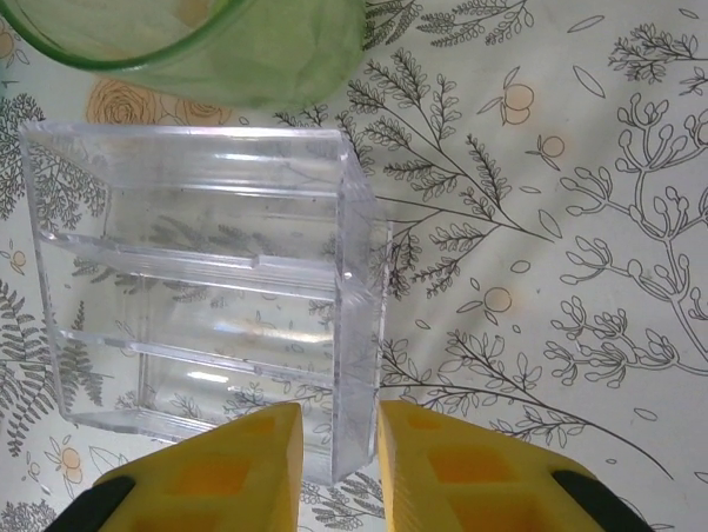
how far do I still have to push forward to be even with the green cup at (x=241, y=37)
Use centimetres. Roughly 3.4 cm.
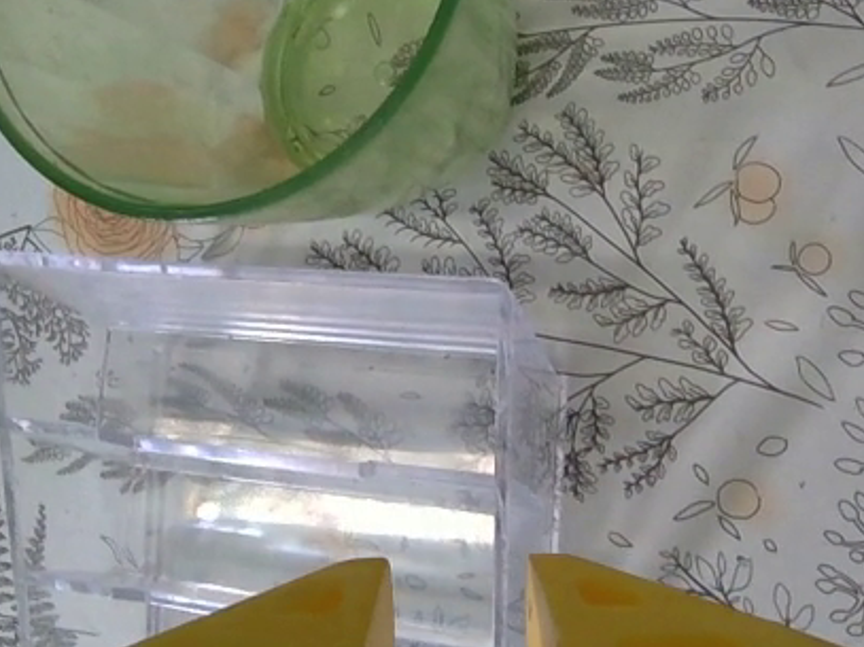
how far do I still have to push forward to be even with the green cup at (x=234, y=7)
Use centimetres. Roughly 14.5 cm.
